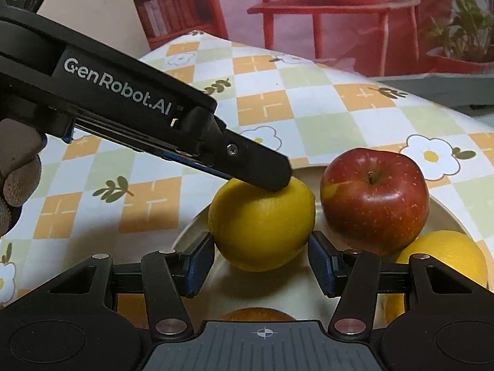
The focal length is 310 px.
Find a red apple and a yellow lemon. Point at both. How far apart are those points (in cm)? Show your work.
Red apple: pixel (373, 193), depth: about 14.8 cm
Yellow lemon: pixel (260, 229), depth: about 12.7 cm
Gap across the image: about 5.9 cm
Depth gap = 14.8 - 12.7 = 2.1 cm
Total distance = sqrt(gap across the image^2 + depth gap^2) = sqrt(5.9^2 + 2.1^2) = 6.3 cm
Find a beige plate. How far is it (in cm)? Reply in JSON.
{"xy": [290, 288], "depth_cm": 17.4}
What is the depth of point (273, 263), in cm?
13.5
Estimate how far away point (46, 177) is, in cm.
29.3
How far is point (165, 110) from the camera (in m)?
0.084
